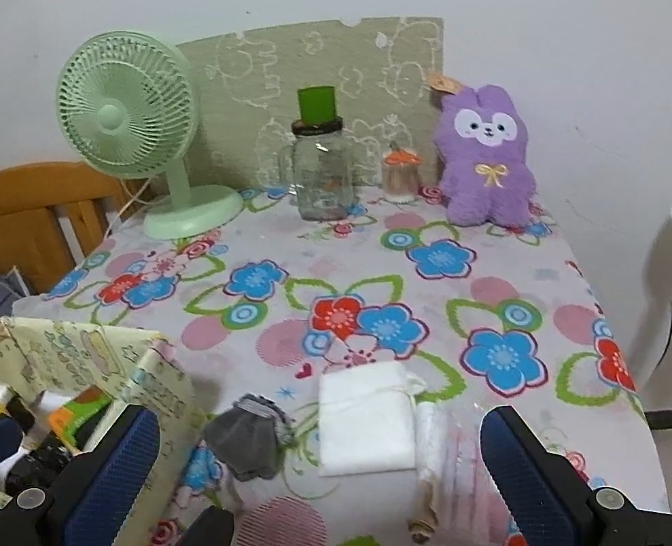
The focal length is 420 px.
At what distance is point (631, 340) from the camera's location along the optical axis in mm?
772

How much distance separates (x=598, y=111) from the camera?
1.821 ft

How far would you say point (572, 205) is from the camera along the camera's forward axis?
65.1cm

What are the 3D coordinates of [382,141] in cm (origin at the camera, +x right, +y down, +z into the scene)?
(7.6, -21.5, 66.0)

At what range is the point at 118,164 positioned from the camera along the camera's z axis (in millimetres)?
502

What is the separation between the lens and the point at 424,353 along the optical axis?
35.7 centimetres

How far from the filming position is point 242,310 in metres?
0.431

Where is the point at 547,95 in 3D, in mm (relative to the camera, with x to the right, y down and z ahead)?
(339, -286, 564)

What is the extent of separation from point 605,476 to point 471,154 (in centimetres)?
42.7

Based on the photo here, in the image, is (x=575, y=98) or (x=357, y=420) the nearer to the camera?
(x=357, y=420)

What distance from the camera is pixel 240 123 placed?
0.677m

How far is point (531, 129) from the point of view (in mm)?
599

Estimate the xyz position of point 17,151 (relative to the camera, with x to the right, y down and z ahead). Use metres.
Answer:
(-0.749, -0.303, 0.752)

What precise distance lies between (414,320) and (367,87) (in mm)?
405

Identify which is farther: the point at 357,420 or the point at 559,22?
the point at 559,22

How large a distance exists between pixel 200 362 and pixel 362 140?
0.455 m

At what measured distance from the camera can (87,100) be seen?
440 millimetres

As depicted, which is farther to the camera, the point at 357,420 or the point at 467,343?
the point at 467,343

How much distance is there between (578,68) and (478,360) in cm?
51.5

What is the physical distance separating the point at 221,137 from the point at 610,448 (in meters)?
0.710

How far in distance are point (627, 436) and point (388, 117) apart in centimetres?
55.4

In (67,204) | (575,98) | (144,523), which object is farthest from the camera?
(67,204)

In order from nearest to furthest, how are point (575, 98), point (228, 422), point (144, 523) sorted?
point (144, 523)
point (228, 422)
point (575, 98)
